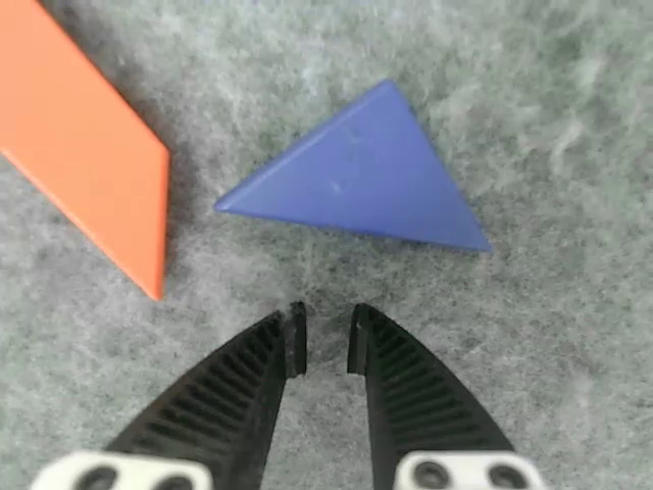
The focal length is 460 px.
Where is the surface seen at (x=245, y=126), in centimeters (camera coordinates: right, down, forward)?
(-1.8, -2.7, 10.9)

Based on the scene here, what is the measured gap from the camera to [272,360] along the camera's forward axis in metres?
0.103

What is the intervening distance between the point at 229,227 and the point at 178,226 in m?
0.012

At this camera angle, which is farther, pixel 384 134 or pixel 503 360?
pixel 503 360

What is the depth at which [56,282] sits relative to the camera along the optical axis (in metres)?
0.115

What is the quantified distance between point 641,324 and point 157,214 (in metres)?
0.133

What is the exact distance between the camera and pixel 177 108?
0.352 feet

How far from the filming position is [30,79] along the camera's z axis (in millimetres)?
93

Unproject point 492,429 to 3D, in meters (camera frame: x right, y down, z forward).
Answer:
(0.031, 0.034, 0.084)

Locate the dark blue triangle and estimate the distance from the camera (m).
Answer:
(357, 178), 0.101 m

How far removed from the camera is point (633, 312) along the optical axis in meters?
0.130

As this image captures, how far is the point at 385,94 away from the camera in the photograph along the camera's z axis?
0.100 meters

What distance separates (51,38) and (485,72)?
0.308 ft

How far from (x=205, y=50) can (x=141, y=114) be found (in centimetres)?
2.1

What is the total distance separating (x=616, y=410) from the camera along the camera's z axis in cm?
13.9

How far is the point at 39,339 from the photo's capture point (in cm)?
11.9
